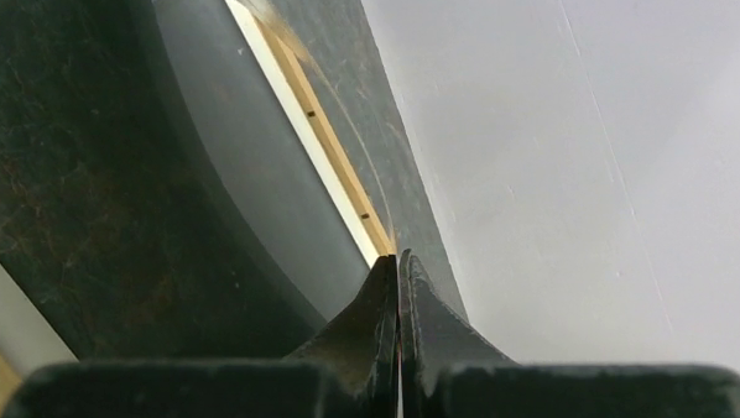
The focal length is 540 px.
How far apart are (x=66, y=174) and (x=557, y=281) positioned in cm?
58.0

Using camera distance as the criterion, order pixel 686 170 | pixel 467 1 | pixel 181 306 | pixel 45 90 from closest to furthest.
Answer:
pixel 45 90, pixel 181 306, pixel 686 170, pixel 467 1

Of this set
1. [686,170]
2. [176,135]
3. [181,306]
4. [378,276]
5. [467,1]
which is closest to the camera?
[378,276]

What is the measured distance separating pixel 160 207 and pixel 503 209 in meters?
0.493

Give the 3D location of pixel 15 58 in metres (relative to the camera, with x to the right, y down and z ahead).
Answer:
(-0.156, -0.066, 0.244)

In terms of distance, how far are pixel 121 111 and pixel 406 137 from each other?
450 mm

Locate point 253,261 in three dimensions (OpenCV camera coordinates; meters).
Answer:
(-0.073, 0.033, 0.344)

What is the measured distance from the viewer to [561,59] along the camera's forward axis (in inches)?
25.60

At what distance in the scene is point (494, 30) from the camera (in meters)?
0.676

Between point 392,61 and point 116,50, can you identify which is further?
point 392,61

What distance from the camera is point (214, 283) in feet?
1.009

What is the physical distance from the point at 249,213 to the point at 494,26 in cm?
46.4

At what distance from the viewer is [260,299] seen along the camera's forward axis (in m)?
0.338

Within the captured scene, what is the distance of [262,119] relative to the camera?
0.405 metres

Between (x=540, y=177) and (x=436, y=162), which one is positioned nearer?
(x=540, y=177)

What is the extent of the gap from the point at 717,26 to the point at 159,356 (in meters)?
0.654

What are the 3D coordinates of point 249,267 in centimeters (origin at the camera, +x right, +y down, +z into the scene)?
(-7.4, 3.7, 33.9)

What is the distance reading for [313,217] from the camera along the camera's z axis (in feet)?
1.398

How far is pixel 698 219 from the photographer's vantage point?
1.998ft

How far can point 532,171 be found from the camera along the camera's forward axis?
674mm

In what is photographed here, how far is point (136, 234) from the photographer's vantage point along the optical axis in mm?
272

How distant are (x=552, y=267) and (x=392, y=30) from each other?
0.381 m

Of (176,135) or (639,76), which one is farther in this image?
(639,76)
